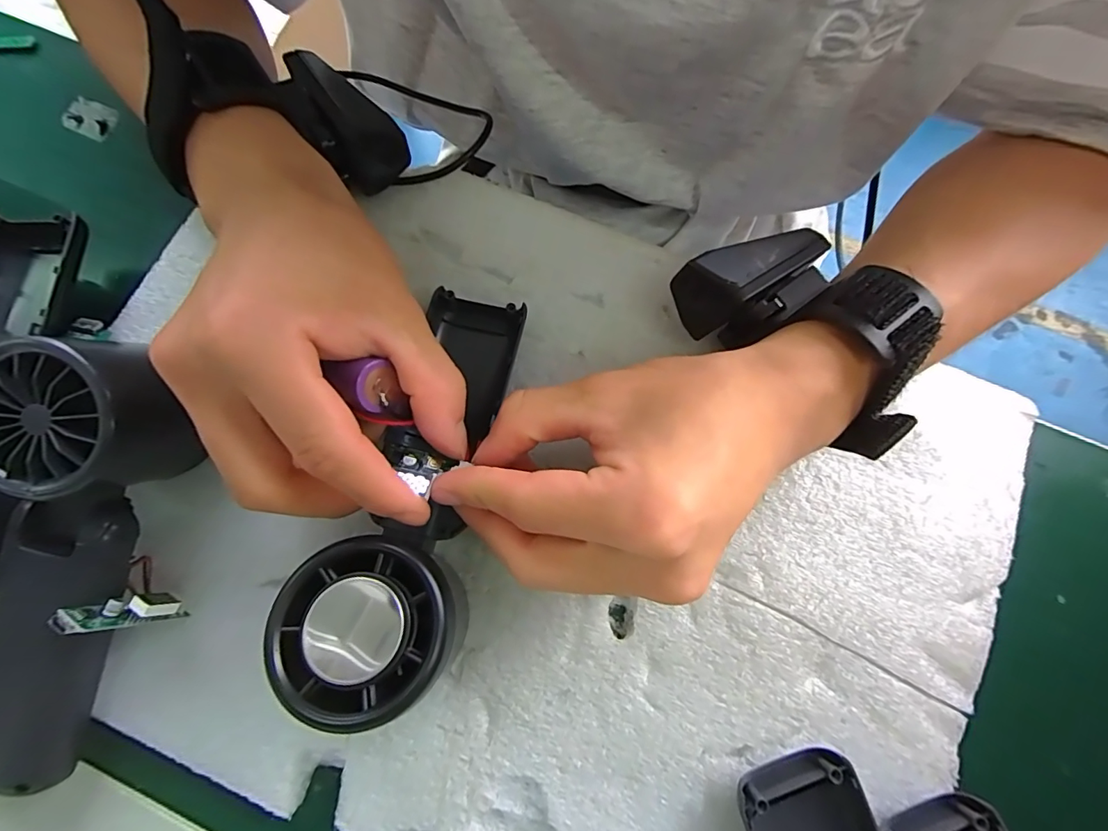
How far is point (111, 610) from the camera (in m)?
0.163
